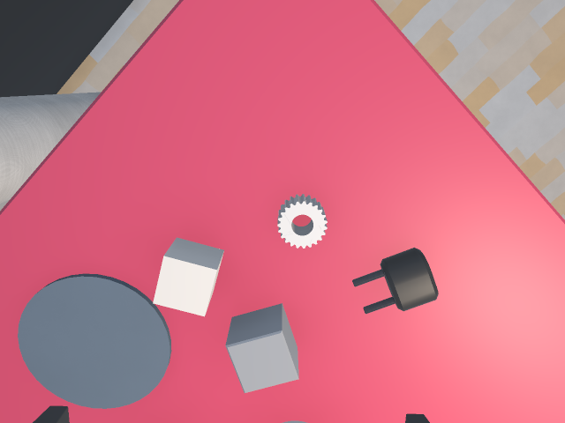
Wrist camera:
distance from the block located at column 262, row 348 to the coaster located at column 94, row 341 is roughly 0.112 m
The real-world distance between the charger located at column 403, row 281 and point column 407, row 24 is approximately 1.005 m.
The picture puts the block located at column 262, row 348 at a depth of 0.244 m.
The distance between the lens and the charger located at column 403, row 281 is 0.242 m.
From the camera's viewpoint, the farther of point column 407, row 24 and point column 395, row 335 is point column 407, row 24.
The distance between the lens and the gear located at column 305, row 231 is 0.249 m.
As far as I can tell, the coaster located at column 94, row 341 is 0.277 m from the camera.
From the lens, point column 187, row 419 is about 0.298 m away.
